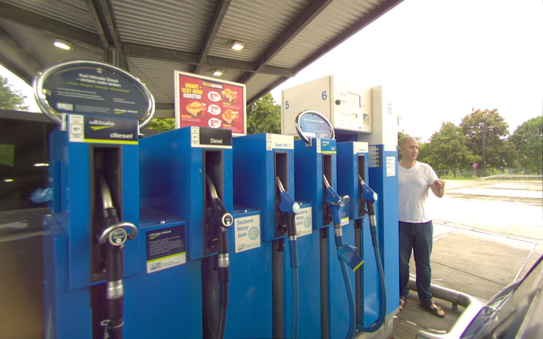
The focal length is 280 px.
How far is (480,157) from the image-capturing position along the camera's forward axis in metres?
46.8

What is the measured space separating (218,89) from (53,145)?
1.31m

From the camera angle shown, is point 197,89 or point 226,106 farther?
point 226,106

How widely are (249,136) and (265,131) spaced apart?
1.23ft

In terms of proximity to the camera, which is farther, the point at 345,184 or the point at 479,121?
the point at 479,121

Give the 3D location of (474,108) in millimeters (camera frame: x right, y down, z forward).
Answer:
(39111, -10500, 53131)

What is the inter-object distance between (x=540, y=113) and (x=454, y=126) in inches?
612

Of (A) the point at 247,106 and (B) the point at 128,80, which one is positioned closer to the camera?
(B) the point at 128,80

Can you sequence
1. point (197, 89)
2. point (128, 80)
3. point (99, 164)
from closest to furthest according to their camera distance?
point (128, 80)
point (197, 89)
point (99, 164)

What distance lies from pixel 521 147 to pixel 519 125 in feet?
13.0

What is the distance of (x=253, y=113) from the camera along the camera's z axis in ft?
5.33

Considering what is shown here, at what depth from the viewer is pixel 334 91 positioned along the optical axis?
183cm

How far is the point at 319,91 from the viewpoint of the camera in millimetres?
1956

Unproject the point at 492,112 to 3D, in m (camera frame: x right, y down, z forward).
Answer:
(41.20, -9.56, 51.51)

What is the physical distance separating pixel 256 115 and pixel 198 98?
0.35 metres

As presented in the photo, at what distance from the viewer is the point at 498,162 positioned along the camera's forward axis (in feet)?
160

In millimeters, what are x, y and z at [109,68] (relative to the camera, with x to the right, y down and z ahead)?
(-564, -337, 1001)

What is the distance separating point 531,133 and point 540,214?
5395cm

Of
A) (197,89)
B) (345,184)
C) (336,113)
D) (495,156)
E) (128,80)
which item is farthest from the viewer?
(495,156)

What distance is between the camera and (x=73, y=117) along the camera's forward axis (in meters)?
2.09

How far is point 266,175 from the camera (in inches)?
78.1

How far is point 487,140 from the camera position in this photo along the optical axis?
49950 millimetres

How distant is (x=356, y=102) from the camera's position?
208 cm
